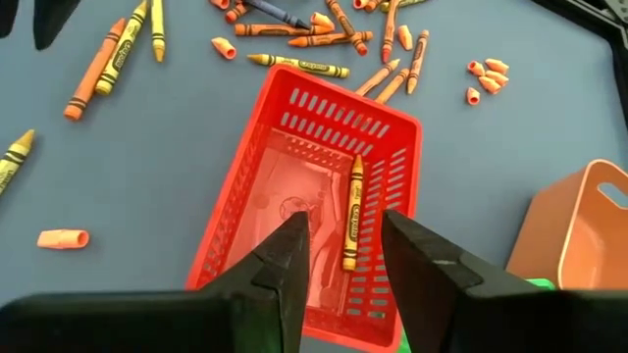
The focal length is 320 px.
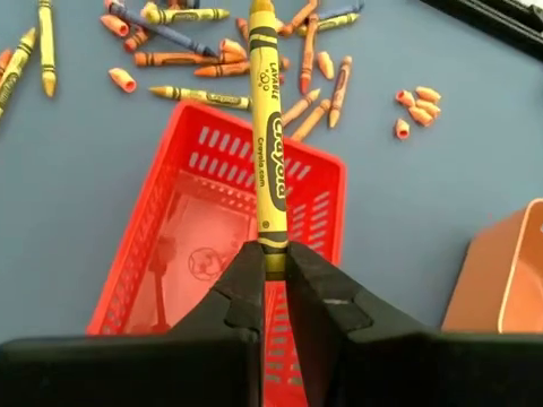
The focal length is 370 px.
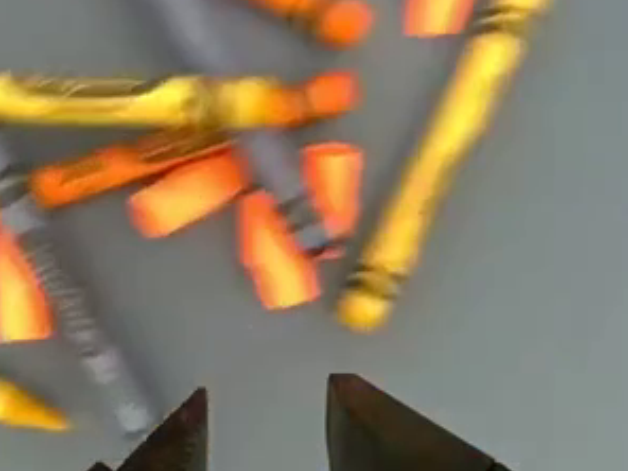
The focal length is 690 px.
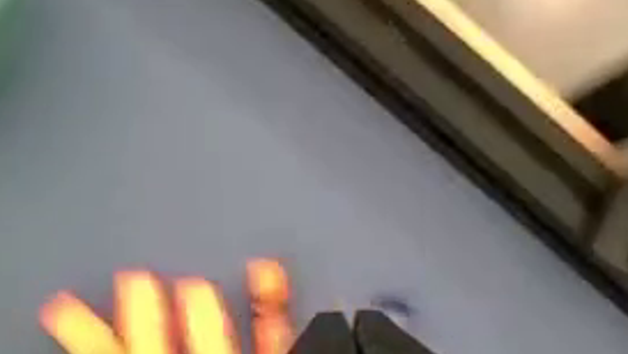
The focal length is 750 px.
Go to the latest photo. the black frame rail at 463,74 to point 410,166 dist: 3cm
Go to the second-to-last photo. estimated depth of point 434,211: 17cm
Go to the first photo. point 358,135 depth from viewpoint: 24cm
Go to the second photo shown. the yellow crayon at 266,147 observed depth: 11cm
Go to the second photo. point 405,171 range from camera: 34cm
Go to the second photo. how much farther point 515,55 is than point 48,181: 30cm
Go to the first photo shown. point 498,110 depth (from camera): 34cm
